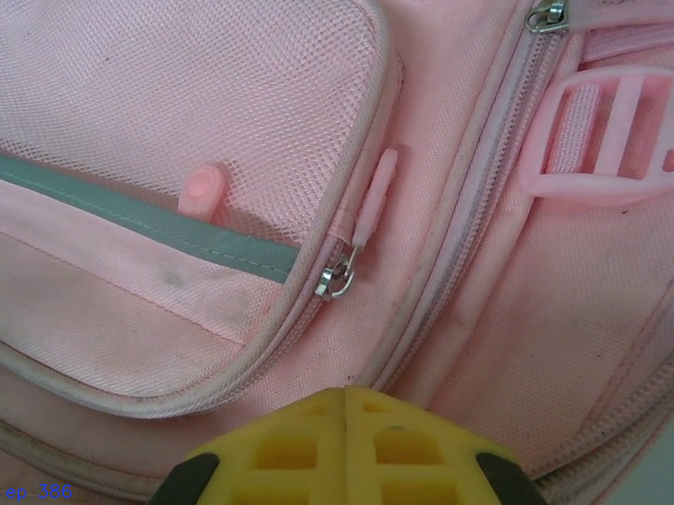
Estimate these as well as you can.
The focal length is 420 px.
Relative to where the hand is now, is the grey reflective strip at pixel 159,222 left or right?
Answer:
left
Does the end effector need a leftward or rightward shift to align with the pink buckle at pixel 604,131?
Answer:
right
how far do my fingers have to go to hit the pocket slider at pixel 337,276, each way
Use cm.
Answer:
0 cm to the left, 2 cm up, 3 cm forward
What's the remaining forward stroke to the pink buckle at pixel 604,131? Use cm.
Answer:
around 3 cm
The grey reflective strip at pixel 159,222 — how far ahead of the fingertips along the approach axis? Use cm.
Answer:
around 5 cm
